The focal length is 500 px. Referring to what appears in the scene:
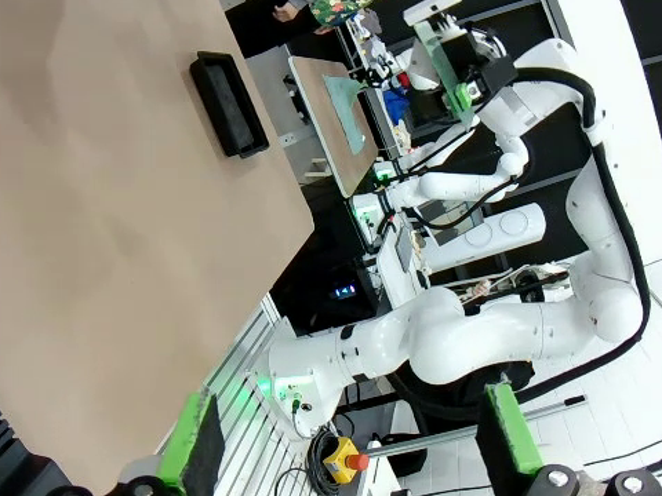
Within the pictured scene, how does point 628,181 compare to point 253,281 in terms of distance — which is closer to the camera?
point 253,281

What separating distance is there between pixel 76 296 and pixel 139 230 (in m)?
0.135

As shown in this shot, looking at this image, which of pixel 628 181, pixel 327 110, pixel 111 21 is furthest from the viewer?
pixel 628 181

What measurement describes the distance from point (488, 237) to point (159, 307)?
3825mm

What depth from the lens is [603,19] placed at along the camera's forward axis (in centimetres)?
376.8

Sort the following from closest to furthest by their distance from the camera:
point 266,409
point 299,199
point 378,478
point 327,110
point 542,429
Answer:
point 266,409, point 299,199, point 378,478, point 327,110, point 542,429

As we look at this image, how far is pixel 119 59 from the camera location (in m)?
0.574

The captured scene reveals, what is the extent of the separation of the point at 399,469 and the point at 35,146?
3.222 metres

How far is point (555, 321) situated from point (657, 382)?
287.4 centimetres

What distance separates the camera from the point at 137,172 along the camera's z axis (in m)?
0.554

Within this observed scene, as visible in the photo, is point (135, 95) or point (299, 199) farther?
point (299, 199)

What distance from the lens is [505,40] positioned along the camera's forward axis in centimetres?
417.7

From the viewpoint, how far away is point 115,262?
0.476 meters

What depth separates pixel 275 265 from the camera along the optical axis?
83.6 centimetres

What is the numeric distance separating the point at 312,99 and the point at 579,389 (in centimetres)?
275.9

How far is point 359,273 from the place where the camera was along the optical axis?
274.0 centimetres

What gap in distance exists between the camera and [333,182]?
2273mm

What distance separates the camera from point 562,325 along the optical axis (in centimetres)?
77.3

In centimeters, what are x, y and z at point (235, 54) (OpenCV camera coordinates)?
(-19.4, -38.8, 94.1)

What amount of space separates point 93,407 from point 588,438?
3172 mm

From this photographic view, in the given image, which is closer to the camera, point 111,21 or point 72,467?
point 72,467

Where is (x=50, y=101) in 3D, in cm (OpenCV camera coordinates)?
(-28.7, -15.1, 44.1)

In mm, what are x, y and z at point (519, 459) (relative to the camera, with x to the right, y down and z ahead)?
(46, 52, 110)
